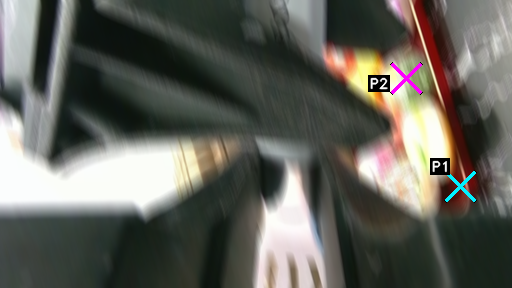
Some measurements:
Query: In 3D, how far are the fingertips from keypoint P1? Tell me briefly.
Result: About 0.244 metres.
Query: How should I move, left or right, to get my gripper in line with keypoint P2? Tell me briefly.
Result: Right.
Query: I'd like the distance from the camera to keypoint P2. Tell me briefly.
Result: It's 0.338 metres away.
